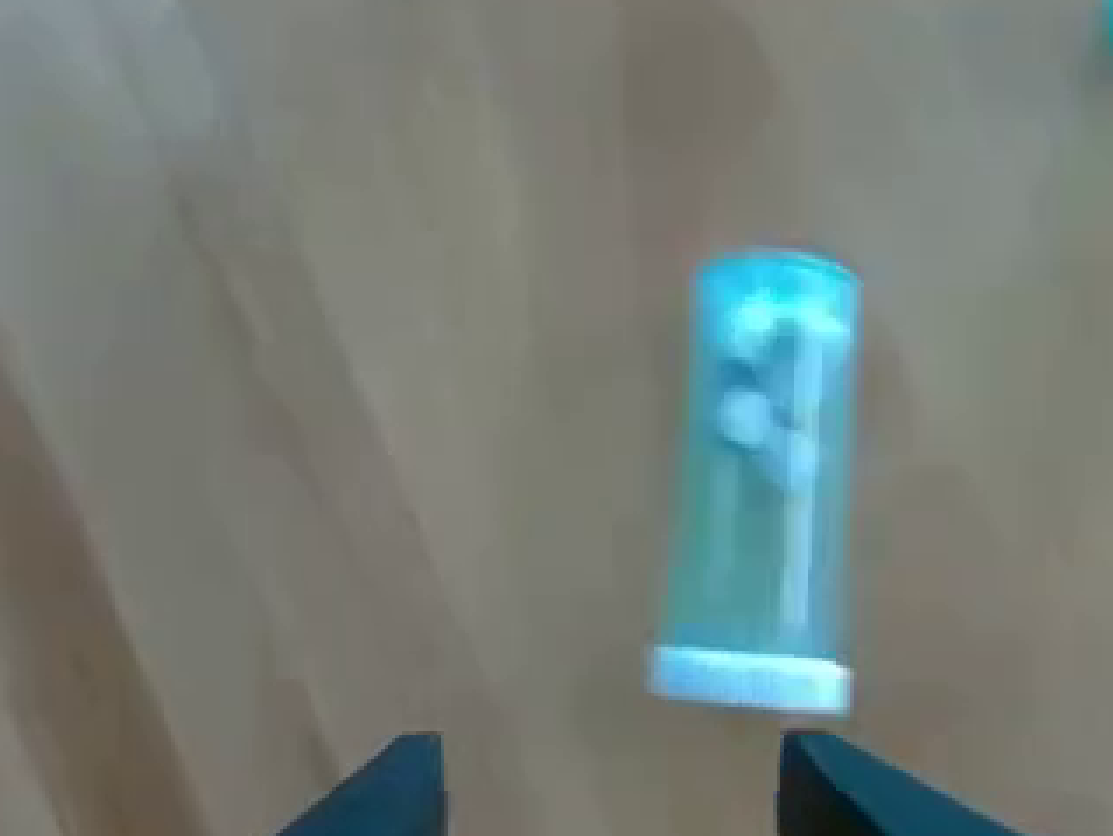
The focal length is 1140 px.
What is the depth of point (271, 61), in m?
0.339
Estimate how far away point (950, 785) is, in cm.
17.4
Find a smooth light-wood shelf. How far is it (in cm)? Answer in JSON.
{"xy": [257, 372], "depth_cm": 33.8}
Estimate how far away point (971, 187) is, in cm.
17.4
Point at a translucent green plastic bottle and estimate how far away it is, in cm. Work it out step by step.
Location: (757, 477)
Edges: (751, 707), (761, 252)
Span in pixels = sqrt((761 - 751)^2 + (707 - 252)^2) = 455 px
Physical span ≈ 7.0 cm
Distance = focal length * physical span / span in pixels = 1140 * 7.0 / 455 = 17.5 cm
